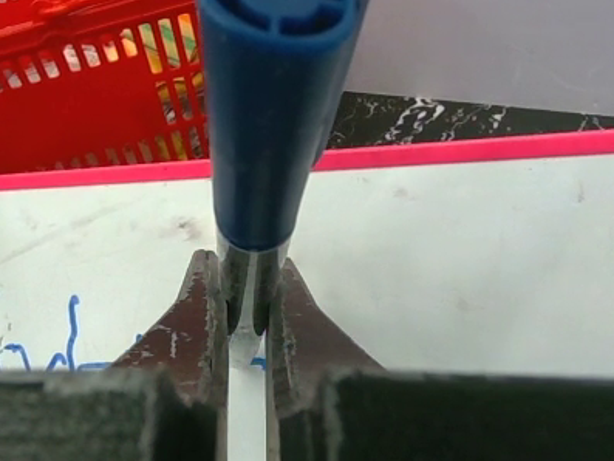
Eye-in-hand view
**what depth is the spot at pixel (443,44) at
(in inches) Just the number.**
25.5

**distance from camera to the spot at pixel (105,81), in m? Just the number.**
0.465

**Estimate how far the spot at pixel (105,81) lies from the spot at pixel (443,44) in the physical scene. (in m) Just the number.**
0.364

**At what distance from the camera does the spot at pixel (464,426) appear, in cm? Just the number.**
3.4

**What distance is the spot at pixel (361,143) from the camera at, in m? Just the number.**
0.650

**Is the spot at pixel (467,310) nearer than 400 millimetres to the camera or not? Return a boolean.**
True

